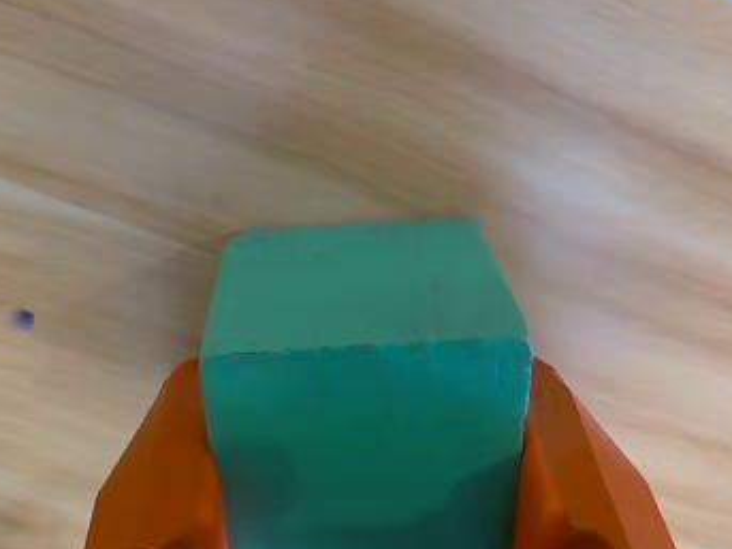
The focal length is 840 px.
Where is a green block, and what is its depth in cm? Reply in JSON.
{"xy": [366, 349], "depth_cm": 10.5}
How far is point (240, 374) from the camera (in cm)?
10.7
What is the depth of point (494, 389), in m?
0.107
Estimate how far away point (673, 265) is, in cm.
13.8
